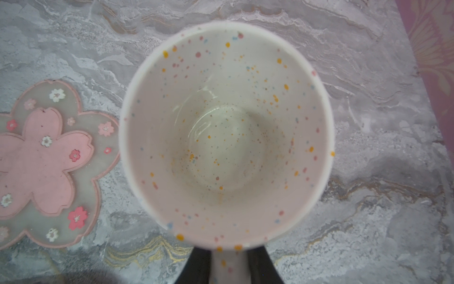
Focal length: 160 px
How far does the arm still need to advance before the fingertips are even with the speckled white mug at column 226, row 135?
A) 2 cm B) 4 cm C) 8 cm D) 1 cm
C

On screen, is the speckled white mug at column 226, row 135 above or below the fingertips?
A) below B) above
B

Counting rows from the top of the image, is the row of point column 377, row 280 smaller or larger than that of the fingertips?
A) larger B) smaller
A

